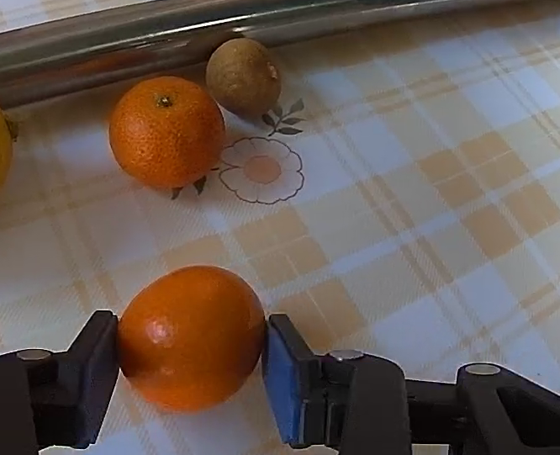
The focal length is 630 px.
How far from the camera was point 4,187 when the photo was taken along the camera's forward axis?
0.194m

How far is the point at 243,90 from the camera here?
0.219 metres

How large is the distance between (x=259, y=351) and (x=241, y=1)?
147 mm

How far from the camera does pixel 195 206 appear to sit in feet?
0.681

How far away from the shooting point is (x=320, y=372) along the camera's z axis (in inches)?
4.35

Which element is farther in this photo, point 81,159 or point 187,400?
point 81,159

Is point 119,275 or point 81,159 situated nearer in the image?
point 119,275

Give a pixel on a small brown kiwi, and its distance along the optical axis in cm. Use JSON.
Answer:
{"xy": [243, 76], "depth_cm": 21.7}

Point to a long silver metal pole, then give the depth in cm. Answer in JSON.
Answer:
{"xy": [115, 43], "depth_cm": 21.1}

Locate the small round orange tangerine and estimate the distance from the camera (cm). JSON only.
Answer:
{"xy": [192, 337], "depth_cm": 13.2}

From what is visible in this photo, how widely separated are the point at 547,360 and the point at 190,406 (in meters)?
0.131

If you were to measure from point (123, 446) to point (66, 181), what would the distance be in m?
0.091

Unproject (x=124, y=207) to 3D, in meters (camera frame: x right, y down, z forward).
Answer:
(-0.051, -0.006, 0.201)

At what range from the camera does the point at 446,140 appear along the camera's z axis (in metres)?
0.252

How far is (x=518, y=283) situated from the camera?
219 mm

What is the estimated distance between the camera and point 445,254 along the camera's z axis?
0.718ft

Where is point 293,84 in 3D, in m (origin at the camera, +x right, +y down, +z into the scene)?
(0.006, -0.057, 0.251)

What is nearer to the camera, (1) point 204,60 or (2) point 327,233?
(2) point 327,233

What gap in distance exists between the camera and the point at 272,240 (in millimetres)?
207

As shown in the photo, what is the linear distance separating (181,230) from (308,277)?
0.044 metres
